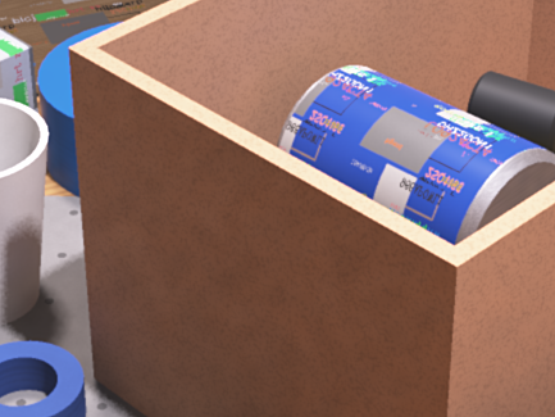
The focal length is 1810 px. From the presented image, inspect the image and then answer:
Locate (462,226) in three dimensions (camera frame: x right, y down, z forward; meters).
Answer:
(0.073, 0.007, 0.718)

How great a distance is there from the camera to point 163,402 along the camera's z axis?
770 millimetres

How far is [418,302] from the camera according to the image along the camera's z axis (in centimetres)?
61.5

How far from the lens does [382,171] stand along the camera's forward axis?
2.442 ft

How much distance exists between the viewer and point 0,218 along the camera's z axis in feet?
2.608

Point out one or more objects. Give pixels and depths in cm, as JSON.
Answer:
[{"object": "plug", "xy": [532, 113], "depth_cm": 80.6}]

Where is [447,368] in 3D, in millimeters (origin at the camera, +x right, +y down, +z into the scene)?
(58, 55, 618)

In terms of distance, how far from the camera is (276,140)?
0.816m

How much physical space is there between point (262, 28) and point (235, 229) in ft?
0.430

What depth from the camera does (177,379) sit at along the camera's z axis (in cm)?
75.3

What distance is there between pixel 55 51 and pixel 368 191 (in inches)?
10.28

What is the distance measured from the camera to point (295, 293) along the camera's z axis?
66.5cm

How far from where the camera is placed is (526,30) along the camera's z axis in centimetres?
92.9
